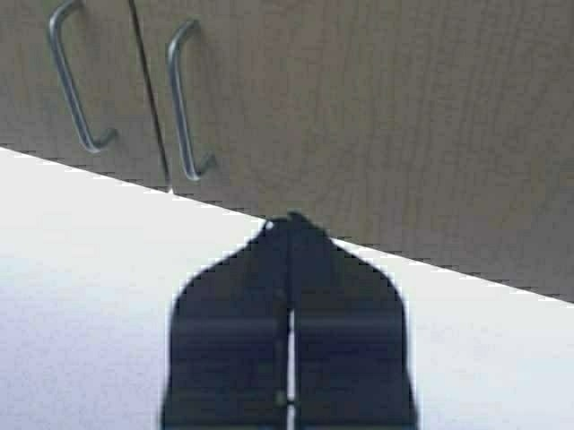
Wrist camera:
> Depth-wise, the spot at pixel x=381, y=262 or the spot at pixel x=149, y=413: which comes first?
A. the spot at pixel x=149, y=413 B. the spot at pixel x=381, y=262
A
